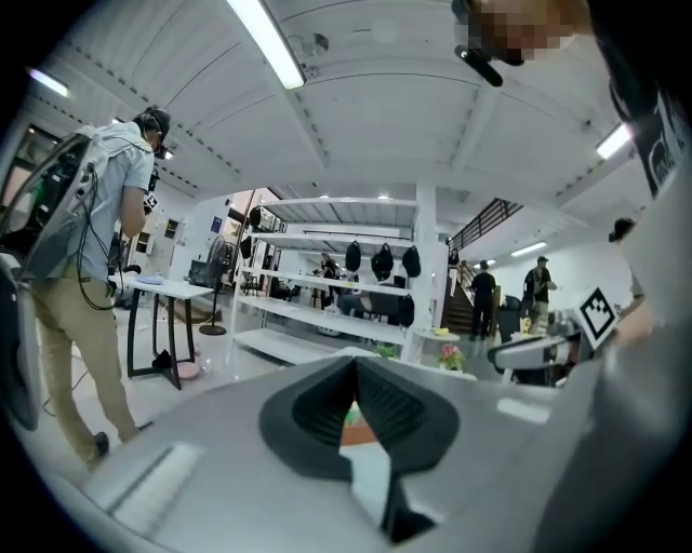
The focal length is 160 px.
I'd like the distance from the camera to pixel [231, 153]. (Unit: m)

Maybe 2.06 m.

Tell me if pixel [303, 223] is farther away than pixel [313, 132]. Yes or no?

yes

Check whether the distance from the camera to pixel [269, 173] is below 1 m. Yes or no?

no

